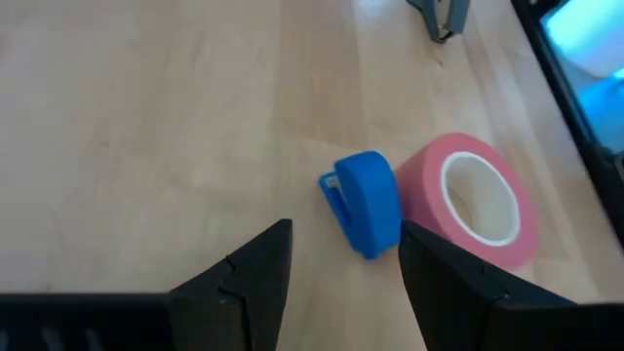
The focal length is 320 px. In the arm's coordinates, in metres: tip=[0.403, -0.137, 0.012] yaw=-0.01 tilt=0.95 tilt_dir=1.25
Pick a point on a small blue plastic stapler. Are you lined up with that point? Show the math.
Small blue plastic stapler: pixel (366, 203)
Where the gripper would land, going straight down: (326, 246)
Error right in the image: about 0.004 m
Error up in the image: about 0.009 m
Image right, in the arm's axes = (cos(yaw), sin(yaw)) = (cos(-0.01), sin(-0.01)) = (1.000, -0.010)
Image up, in the arm's axes = (-sin(yaw), cos(yaw)) = (0.010, 1.000)
Move = error right * image right + error up * image up = 0.004 * (1.000, -0.010) + 0.009 * (0.010, 1.000) = (0.004, 0.009) m
New position = tip + move = (0.403, -0.137) + (0.004, 0.009) = (0.407, -0.128) m
Distance to move = sqrt(0.004^2 + 0.009^2) = 0.010 m
Lined up (within 0.02 m)? 0.010 < 0.02, so yes
